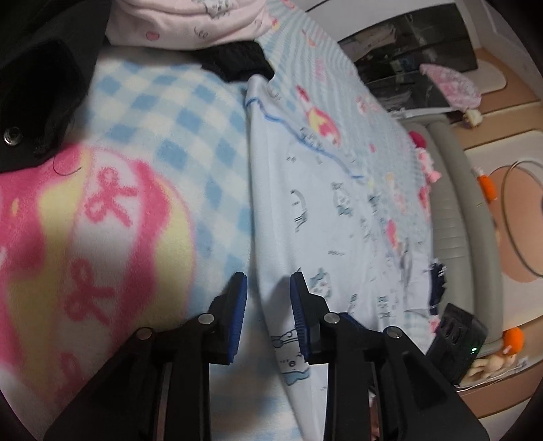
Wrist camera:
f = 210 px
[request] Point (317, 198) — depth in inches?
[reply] Roughly 7.5 inches
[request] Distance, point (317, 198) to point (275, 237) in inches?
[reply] Roughly 3.0 inches
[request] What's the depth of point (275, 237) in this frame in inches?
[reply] Roughly 5.3 inches
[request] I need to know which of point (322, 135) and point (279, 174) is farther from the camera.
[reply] Point (322, 135)
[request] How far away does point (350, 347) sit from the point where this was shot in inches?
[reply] Roughly 2.4 inches
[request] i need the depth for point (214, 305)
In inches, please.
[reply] Roughly 3.4 inches
